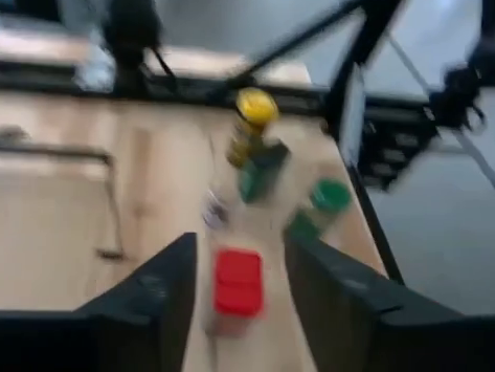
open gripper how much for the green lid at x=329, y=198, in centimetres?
4.2 cm

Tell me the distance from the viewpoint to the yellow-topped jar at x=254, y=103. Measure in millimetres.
447 mm

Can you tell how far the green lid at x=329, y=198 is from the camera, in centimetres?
36.7 cm

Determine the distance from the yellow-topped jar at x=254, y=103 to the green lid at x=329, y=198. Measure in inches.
6.4 in

